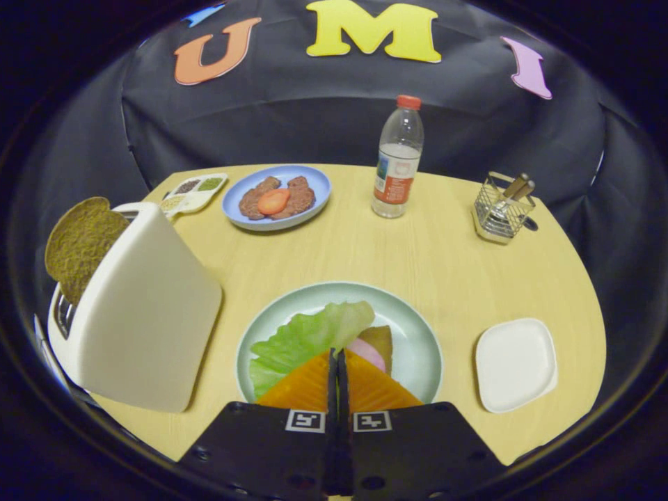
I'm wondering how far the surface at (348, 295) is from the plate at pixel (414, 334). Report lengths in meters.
around 0.092m

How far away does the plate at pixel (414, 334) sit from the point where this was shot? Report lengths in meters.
around 0.217m

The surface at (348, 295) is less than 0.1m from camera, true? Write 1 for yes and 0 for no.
0

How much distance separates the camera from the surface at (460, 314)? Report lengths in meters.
around 0.251m

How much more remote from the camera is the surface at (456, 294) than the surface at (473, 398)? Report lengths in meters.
around 0.104m

